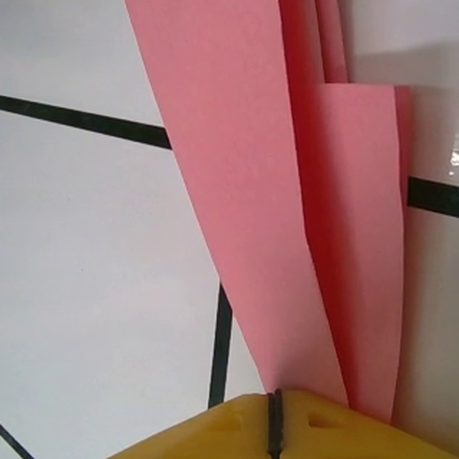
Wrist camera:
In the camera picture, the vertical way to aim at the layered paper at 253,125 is up.
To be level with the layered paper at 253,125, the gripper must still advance 2 cm.
